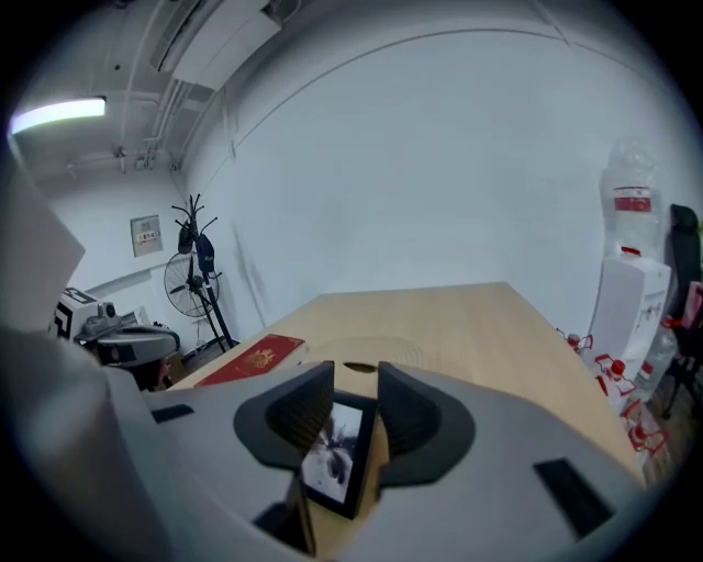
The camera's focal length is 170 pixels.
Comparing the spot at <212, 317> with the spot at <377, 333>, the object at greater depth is the spot at <212, 317>.
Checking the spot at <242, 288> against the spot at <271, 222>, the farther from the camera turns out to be the spot at <242, 288>.
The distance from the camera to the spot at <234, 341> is 2.034 meters.
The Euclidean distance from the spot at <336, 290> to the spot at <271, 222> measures 0.674 meters.
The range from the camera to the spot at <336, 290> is 0.987 meters.
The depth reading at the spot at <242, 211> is 1.178 meters.
